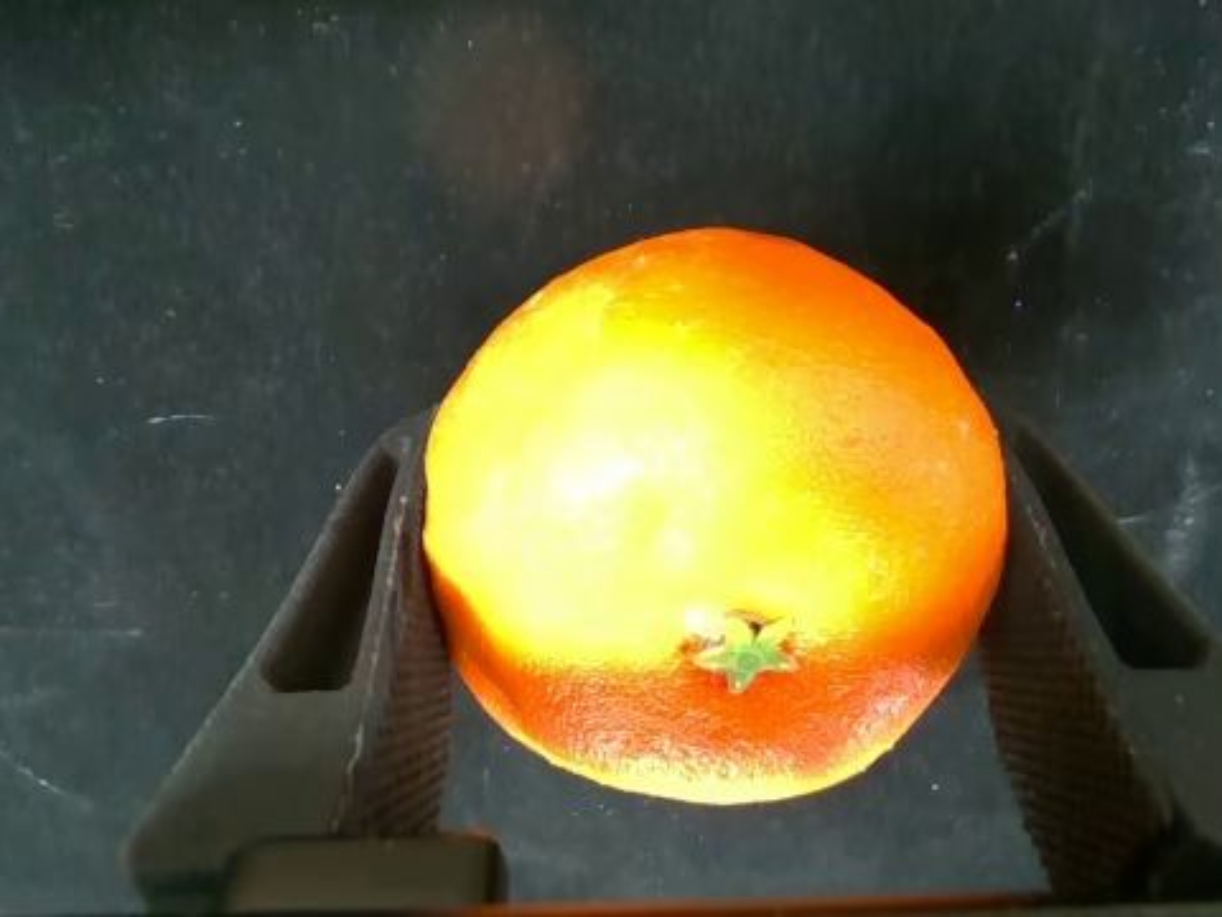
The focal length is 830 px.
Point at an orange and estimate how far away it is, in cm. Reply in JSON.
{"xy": [714, 513], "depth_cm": 7.5}
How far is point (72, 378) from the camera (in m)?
0.120
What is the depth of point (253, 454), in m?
0.128
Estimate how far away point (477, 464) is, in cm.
8.4
